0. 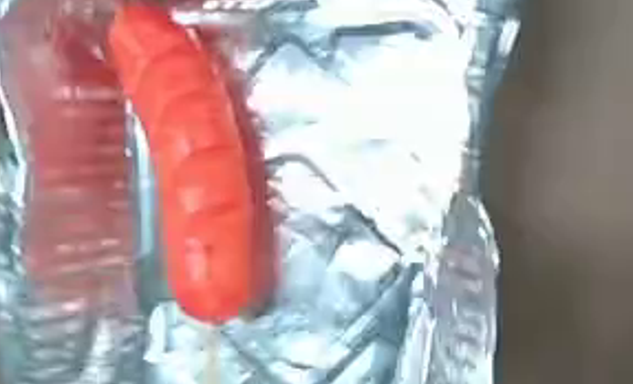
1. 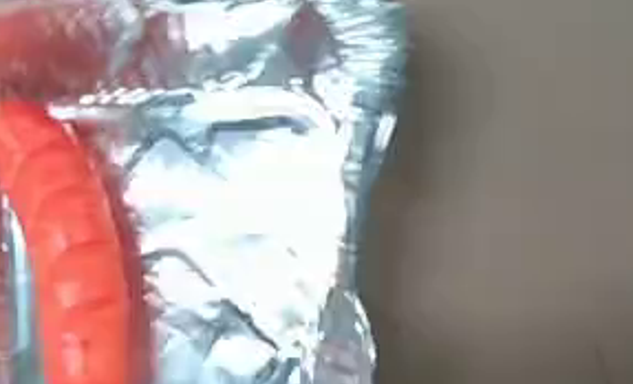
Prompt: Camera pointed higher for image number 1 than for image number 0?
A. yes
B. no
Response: A. yes

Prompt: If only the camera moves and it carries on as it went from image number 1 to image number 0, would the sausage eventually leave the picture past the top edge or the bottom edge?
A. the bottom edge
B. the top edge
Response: B. the top edge

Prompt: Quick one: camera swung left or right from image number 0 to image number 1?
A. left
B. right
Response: B. right

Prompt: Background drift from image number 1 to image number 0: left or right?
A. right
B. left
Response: A. right

